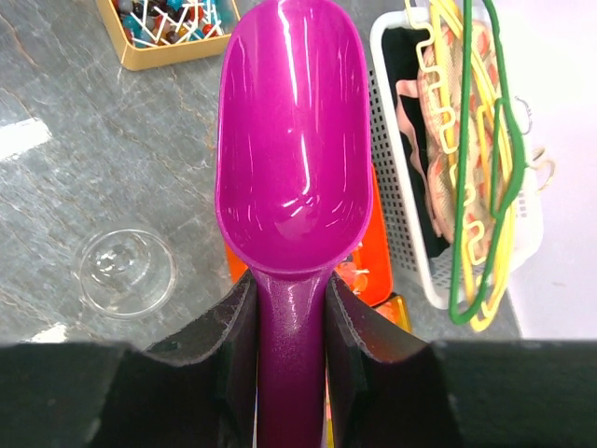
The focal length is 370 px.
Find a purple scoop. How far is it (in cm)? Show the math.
Pixel: (293, 181)
Endpoints: (219, 224), (367, 224)
Apparent span = 367 − 219 = 148 px
Actual span ≈ 5.2 cm
Depth = focal length × actual span ÷ apparent span = 370 × 5.2 ÷ 148 = 13.0 cm
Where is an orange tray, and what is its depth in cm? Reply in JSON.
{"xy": [371, 256], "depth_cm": 47.6}
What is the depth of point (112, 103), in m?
0.352
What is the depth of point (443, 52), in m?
0.420
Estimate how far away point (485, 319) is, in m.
0.466
